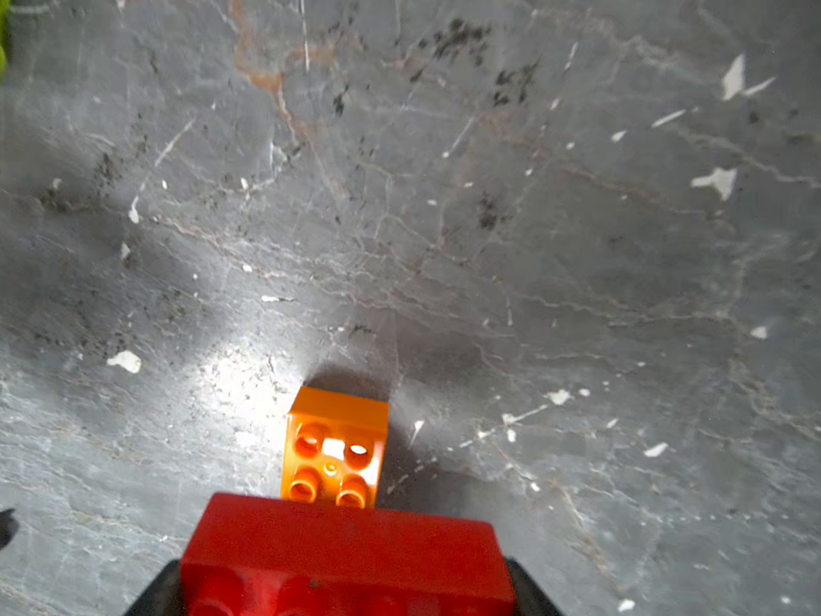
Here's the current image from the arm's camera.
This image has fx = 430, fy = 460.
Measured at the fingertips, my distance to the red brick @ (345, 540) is 1.3 cm.
